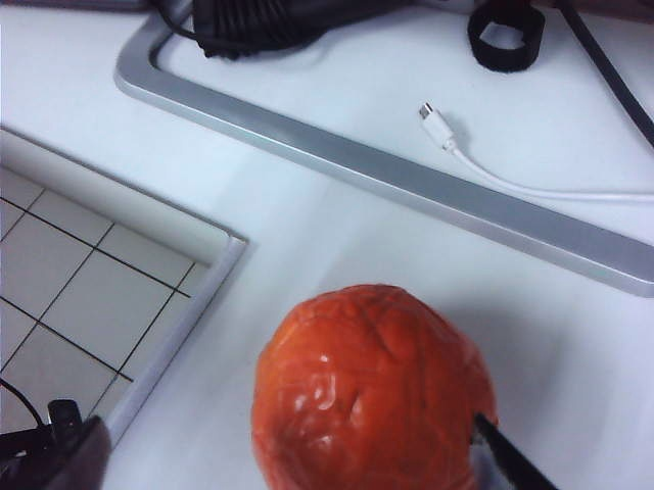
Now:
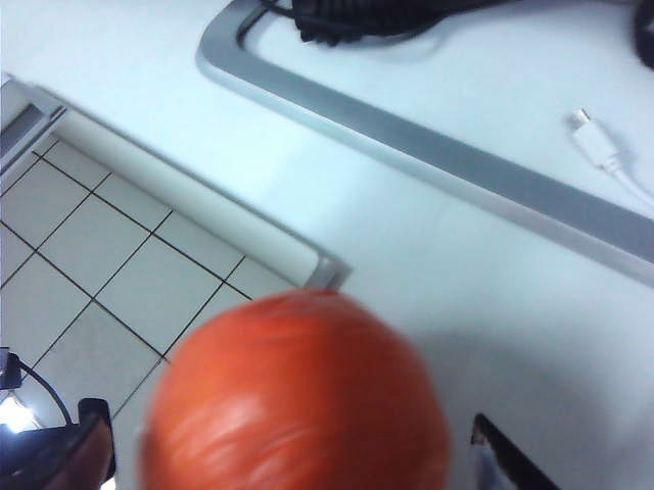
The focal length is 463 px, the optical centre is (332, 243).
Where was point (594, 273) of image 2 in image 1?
[439, 228]
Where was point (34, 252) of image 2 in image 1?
out of view
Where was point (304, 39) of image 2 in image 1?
[207, 56]
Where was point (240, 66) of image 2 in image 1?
[154, 82]
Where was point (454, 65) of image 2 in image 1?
[335, 72]
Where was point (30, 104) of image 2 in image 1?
out of view
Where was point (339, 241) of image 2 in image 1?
[248, 223]
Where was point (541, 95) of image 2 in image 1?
[402, 93]
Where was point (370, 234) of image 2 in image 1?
[272, 215]
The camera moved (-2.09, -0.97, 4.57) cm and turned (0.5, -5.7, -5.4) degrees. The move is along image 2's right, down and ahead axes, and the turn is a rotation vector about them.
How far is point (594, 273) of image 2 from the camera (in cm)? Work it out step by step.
Match in image 1: (439, 228)
Lens distortion: small
Corrected for the turn = (439, 228) rotated by (-0.5, 5.7, 5.4) degrees = (490, 244)
Parallax in x = 490 - 594 = -104 px
Pixels from centre = 490 - 332 = 158 px
Depth = (focal length * move right - pixels from centre * move ahead) / parallax = (463 * (-2.09) - 158 * 4.57) / (-104) = (-967.67 - 722.06) / (-104) = -1689.73 / (-104) = 16.2 cm
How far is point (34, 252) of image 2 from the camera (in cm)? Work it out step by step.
Match in image 1: out of view, so can't triangulate
Estimated depth: about 21.7 cm
